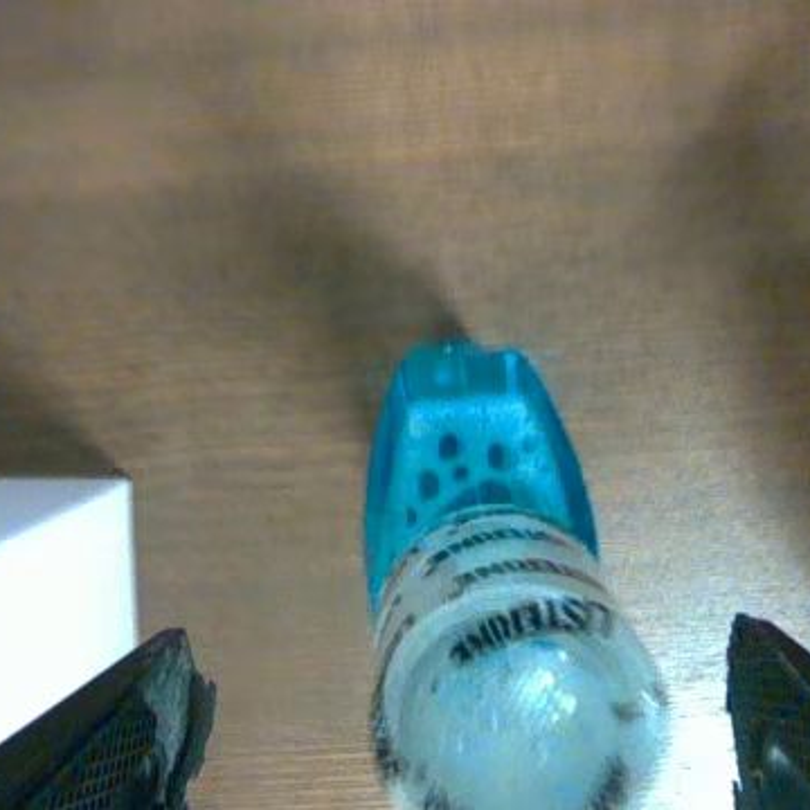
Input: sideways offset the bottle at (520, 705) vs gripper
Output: Centering the tool tip on the bottle at (520, 705) calls for a sideways translation of 1.2 centimeters right.
